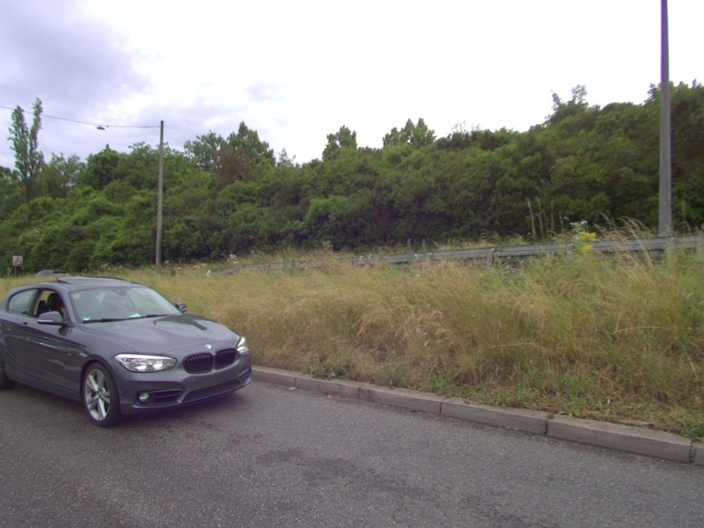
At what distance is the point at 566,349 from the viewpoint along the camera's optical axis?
5.27 m

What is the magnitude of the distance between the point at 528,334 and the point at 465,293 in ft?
3.19

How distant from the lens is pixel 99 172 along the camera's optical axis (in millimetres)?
65775

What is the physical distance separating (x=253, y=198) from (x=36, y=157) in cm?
4515

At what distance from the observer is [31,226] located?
48005 mm

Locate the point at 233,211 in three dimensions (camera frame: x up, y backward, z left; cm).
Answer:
(374, -3467, 878)

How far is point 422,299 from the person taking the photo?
734 cm

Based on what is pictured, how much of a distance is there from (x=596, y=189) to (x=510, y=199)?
3.72 m

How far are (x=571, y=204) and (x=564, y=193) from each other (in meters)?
1.16

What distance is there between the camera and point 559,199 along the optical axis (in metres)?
21.6

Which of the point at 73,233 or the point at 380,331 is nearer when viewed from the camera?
the point at 380,331

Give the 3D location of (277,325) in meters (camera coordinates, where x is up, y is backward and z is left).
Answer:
(-0.99, -7.76, 1.23)

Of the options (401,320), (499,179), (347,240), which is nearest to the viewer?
(401,320)

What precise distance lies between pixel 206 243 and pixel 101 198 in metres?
29.5

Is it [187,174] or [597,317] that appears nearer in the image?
[597,317]

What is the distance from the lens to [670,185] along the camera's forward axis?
60.4ft

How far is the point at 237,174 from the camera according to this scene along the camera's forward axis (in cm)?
4048

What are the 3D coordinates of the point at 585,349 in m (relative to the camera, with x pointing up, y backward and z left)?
(-0.89, -5.34, -2.46)

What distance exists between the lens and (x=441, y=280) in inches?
279

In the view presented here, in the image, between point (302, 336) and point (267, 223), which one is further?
point (267, 223)

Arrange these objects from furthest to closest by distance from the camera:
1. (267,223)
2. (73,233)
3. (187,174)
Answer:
(187,174)
(73,233)
(267,223)

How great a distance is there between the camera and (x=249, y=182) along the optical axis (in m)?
40.7

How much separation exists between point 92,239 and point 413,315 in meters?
41.7
